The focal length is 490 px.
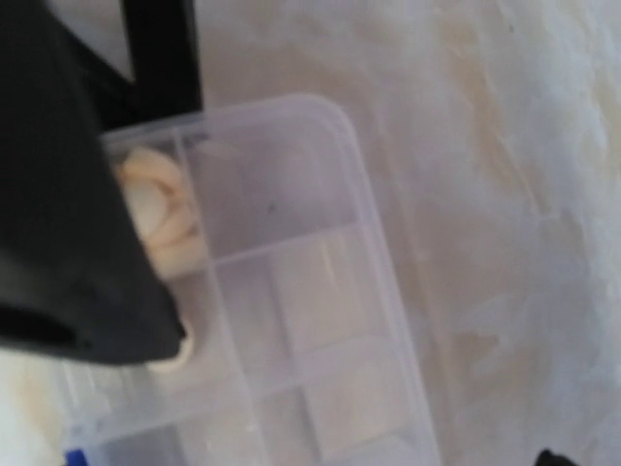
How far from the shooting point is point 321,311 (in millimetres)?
111

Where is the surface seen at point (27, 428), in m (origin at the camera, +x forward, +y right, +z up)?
(0.093, -0.059, -0.041)

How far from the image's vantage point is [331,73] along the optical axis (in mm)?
117

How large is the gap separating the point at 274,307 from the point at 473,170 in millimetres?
62

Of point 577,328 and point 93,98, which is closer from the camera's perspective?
point 93,98

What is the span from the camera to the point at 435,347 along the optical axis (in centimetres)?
11.8

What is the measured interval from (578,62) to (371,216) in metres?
0.089

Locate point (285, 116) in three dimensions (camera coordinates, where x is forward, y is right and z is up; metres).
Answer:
(0.113, -0.005, 0.027)

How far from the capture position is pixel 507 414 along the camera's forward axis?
12.2cm

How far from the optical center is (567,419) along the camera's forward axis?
0.127 metres

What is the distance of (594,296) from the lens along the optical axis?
13.2cm

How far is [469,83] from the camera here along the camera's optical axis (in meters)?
0.127

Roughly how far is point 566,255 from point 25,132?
0.138 m

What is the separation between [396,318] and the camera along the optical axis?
0.116m

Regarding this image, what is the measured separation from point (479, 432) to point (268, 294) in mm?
66

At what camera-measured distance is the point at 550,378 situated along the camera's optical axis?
126mm

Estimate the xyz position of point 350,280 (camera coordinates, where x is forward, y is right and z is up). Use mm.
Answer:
(114, 10, -11)

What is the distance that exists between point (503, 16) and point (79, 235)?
139 millimetres

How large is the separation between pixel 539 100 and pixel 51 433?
5.97 inches

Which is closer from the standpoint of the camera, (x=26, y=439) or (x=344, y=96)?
(x=26, y=439)
